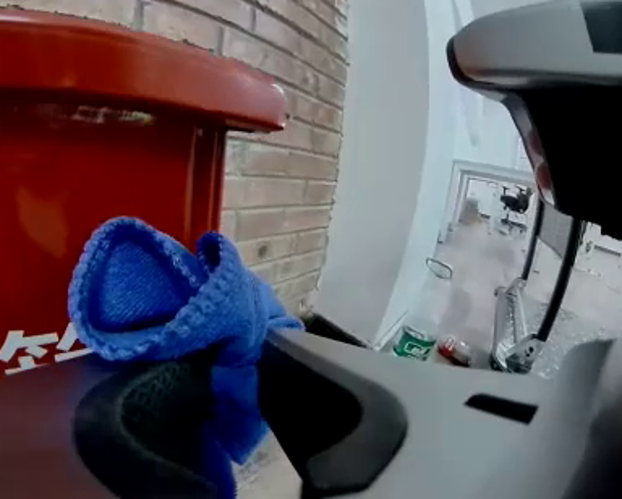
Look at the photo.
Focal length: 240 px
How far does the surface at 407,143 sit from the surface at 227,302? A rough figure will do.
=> Looks like 55 centimetres.
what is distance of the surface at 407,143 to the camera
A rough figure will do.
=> Depth: 50 centimetres.
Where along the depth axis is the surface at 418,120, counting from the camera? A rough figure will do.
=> It's about 48 centimetres away.
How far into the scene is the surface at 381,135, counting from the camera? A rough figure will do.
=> About 53 centimetres.
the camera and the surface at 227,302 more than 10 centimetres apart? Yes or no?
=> No.
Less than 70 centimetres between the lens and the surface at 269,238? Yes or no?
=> Yes.
